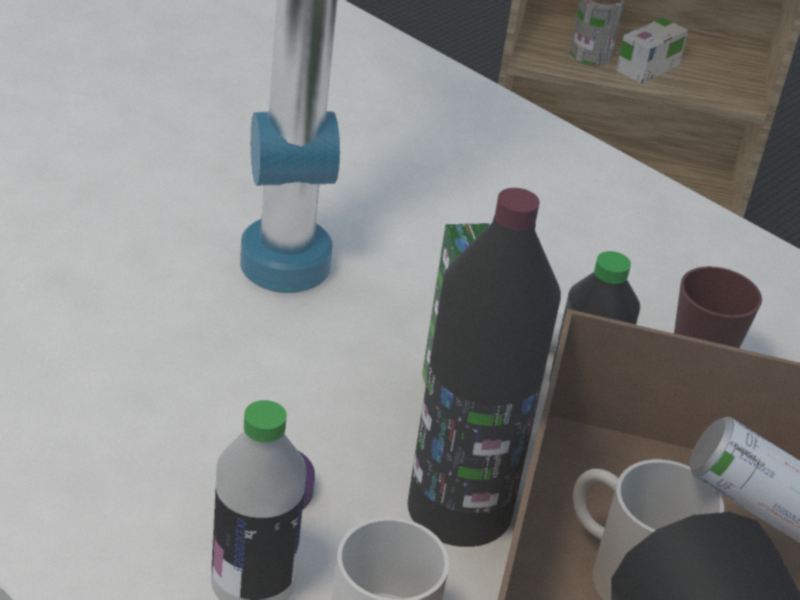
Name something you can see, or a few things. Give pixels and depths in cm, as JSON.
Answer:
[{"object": "cup", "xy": [720, 299], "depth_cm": 142.2}]

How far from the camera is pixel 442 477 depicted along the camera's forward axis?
1196 mm

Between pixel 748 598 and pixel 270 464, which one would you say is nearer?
pixel 748 598

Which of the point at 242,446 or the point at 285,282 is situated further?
the point at 285,282

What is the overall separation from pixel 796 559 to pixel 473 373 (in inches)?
13.54

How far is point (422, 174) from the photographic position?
1.653 m

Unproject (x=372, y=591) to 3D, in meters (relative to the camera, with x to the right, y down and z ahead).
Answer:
(-0.021, 0.224, 1.180)

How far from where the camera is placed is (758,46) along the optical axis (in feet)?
10.046

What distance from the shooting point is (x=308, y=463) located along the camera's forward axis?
4.144ft

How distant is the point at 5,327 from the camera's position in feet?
4.539

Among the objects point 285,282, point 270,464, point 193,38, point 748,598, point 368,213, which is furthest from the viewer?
point 193,38

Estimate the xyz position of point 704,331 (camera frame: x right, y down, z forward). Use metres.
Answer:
(0.272, 0.028, 1.369)

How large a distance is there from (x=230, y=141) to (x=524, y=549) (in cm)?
63.4

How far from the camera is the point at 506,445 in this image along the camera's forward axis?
117.1cm

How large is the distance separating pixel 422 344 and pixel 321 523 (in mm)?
251

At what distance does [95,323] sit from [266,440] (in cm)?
38.6

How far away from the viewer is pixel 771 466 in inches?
45.06

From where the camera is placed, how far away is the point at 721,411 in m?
1.320
